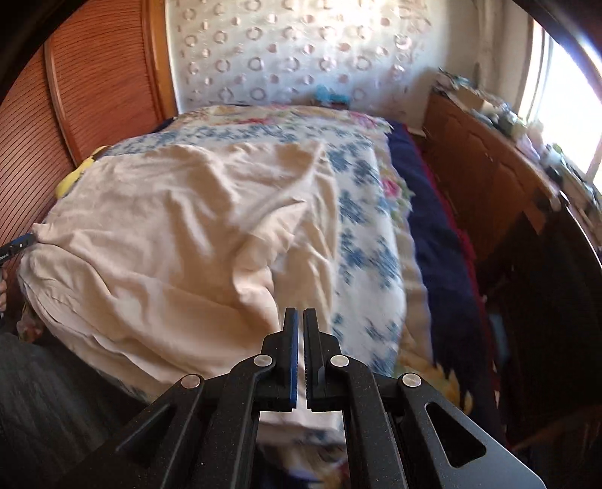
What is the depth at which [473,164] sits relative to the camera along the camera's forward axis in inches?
41.80

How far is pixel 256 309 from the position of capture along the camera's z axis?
0.16 meters

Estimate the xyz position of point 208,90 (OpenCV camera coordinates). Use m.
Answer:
(-0.878, -1.599, 1.690)

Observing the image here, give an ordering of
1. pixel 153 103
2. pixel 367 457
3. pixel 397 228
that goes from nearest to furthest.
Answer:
pixel 367 457 → pixel 397 228 → pixel 153 103

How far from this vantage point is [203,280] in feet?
0.60

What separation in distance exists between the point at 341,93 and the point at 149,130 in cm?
153.6

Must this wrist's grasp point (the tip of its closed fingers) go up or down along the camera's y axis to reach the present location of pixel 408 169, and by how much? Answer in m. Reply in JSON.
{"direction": "up", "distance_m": 0.381}

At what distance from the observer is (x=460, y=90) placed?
1.07 m

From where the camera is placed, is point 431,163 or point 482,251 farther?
point 431,163

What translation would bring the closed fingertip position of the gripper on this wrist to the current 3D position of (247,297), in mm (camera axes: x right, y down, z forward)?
(-38, -10, 30)

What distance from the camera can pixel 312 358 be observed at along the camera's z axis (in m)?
0.08

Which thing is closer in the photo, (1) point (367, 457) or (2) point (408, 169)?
(1) point (367, 457)

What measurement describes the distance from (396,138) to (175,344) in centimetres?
122.4

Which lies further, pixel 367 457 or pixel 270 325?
pixel 270 325

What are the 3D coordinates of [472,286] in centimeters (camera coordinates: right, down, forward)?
(42.9, 6.7, 48.1)

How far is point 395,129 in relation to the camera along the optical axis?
3.645 ft

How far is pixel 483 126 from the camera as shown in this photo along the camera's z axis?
35.87 inches

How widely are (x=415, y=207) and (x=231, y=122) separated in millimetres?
1001

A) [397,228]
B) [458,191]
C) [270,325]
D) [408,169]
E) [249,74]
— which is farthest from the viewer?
[249,74]

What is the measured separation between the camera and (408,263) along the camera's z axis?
51.8cm

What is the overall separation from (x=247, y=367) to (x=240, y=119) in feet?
4.33

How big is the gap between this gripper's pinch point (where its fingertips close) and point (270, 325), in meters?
0.03

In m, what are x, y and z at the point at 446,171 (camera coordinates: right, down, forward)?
(1.052, -0.639, 1.395)

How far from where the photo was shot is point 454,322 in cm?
42.7

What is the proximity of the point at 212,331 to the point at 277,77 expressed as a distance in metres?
2.17

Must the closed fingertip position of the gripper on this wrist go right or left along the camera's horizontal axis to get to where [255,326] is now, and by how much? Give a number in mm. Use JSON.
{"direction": "left", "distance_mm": 32}

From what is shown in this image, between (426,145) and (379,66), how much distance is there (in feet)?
2.63
